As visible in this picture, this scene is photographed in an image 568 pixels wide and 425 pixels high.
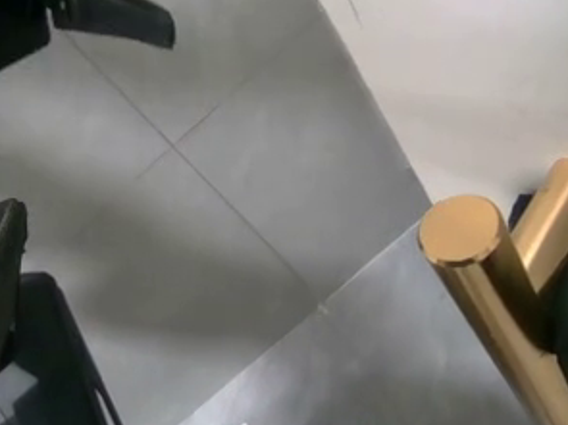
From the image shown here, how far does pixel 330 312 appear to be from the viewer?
112.8cm

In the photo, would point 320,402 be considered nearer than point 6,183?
No

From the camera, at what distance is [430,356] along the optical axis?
0.980 m

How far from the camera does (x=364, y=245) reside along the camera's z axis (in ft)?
3.604

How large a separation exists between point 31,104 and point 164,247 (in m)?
0.296

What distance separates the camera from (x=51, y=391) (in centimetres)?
53.4

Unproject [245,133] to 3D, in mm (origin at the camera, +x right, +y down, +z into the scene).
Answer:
(-55, -109, 871)

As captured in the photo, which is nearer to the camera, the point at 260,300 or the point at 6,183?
the point at 6,183

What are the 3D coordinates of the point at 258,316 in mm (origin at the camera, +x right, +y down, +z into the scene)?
(-46, 181, 1088)

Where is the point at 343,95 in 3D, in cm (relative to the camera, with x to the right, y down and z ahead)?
(8.2, -16.6, 90.5)

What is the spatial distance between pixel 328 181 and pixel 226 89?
0.808 feet

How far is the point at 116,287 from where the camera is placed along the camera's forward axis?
917mm

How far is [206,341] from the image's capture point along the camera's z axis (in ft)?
3.508

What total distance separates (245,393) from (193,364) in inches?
5.02

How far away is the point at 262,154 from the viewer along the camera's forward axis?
35.52 inches

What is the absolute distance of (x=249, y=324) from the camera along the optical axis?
1.091 meters

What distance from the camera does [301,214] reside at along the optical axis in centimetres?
99.7

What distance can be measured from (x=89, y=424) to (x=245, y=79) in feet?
1.590

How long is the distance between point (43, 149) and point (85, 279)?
22.4 cm

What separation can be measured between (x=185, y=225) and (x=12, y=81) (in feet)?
1.071

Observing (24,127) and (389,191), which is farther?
(389,191)
